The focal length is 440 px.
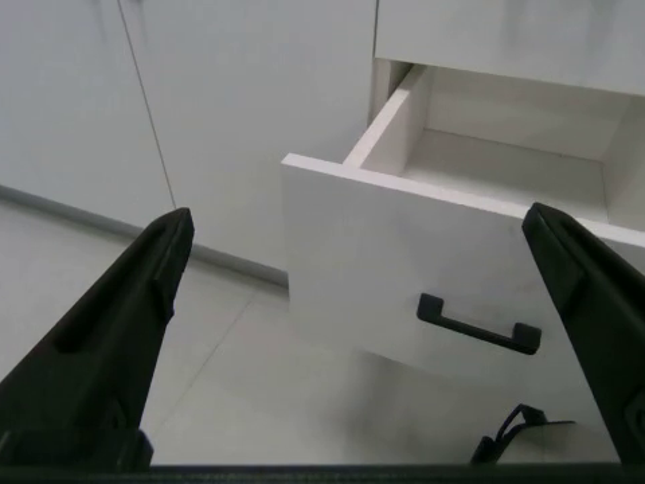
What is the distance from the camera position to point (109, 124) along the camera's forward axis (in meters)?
0.80

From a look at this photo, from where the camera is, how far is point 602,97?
0.62 metres

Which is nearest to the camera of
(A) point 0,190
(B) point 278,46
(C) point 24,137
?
(B) point 278,46

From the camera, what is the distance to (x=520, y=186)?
64.0cm

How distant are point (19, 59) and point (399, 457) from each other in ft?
3.10

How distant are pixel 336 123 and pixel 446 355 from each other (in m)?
0.36

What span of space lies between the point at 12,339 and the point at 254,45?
72.9 cm

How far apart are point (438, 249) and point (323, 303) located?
143mm

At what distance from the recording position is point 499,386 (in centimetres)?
42.2

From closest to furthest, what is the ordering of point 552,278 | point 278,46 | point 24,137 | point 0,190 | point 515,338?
point 552,278
point 515,338
point 278,46
point 24,137
point 0,190

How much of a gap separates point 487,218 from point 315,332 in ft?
0.78

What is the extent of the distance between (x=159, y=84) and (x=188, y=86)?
5.7cm

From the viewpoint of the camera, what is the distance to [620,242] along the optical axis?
0.29 metres

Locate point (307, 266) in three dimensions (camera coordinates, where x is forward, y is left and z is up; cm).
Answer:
(42.0, 1.4, -2.4)

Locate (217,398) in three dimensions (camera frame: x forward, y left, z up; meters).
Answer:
(0.771, 0.184, -0.275)

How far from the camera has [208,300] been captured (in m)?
0.91

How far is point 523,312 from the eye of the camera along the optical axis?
0.35 meters

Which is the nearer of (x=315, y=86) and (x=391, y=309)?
(x=391, y=309)

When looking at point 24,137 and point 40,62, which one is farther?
point 24,137

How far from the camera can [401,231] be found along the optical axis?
354 millimetres

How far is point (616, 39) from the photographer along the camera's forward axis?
17.51 inches

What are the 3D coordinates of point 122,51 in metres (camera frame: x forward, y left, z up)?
(0.690, 0.309, 0.295)
